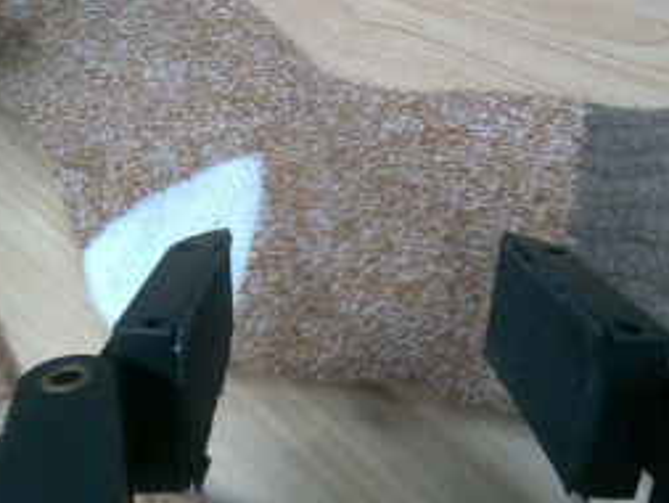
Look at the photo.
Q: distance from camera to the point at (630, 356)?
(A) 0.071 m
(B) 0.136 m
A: (A)
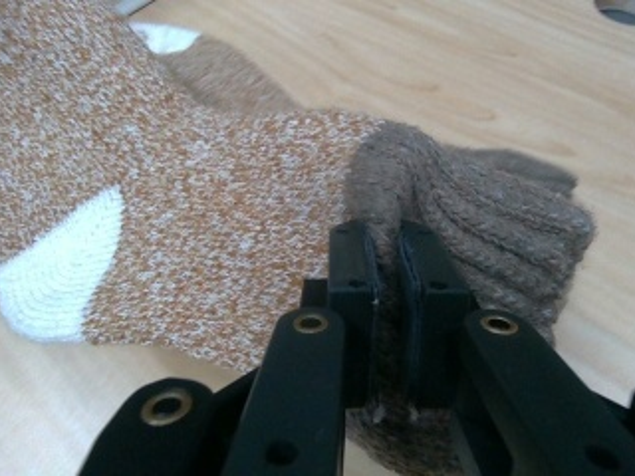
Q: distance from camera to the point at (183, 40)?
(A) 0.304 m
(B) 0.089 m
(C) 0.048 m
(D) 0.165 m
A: (A)
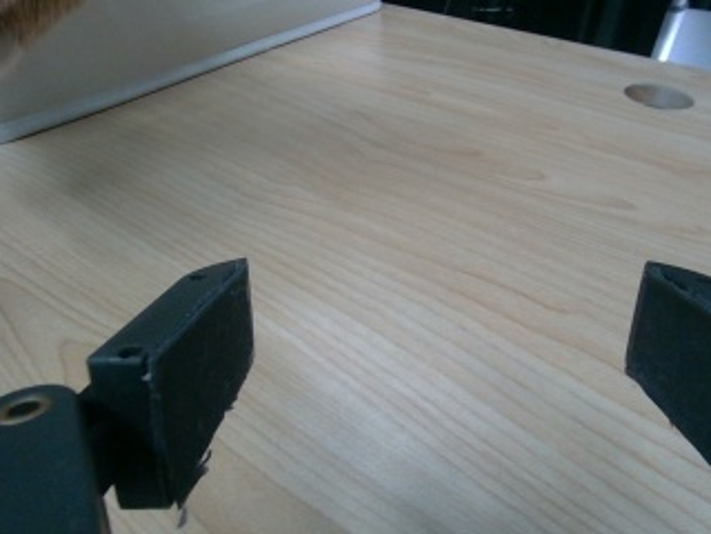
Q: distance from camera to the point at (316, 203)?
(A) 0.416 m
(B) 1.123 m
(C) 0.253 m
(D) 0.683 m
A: (C)
